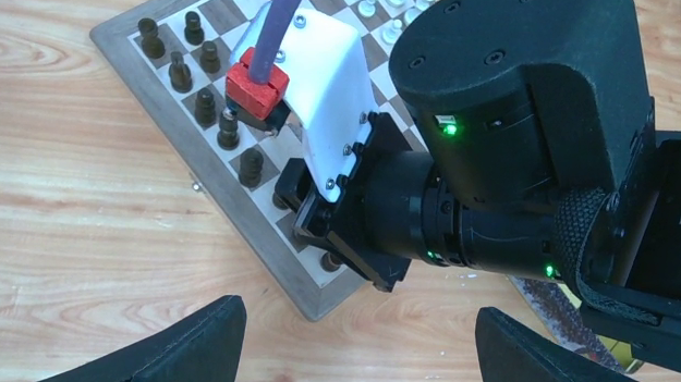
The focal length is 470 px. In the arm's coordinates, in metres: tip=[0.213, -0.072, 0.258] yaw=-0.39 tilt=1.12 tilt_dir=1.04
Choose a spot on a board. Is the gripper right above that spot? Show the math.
Board: pixel (318, 287)
Spot straight below the gripper: (275, 340)
Offset right in the image ≈ 0.030 m
Offset up in the image ≈ 0.042 m
Image right, in the arm's axes = (cos(yaw), sin(yaw)) = (cos(-0.39), sin(-0.39)) = (0.925, -0.380)
Image up, in the arm's axes = (-sin(yaw), cos(yaw)) = (0.380, 0.925)
Move = offset right * image right + offset up * image up = 0.030 * (0.925, -0.380) + 0.042 * (0.380, 0.925) = (0.044, 0.027) m
Goal = tip + move = (0.213, -0.072) + (0.044, 0.027) = (0.257, -0.045) m
Length of the move = sqrt(0.044^2 + 0.027^2) = 0.052 m
Lined up (within 0.02 m)? 0.052 >= 0.02, so no
